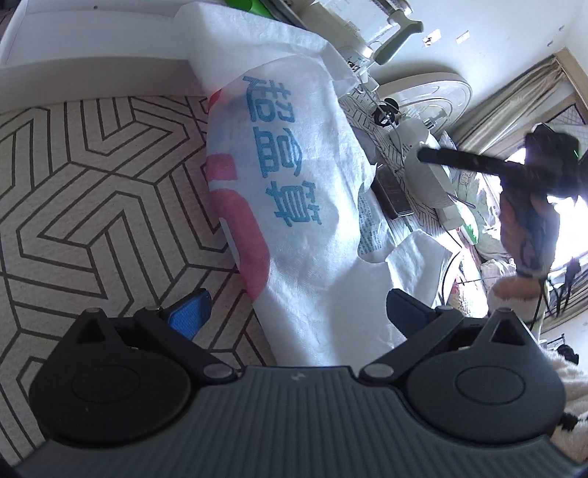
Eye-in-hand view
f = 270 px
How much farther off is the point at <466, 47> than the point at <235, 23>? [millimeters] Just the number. 783
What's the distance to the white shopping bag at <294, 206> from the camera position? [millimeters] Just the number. 186
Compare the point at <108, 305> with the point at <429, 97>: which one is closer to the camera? point at <108, 305>
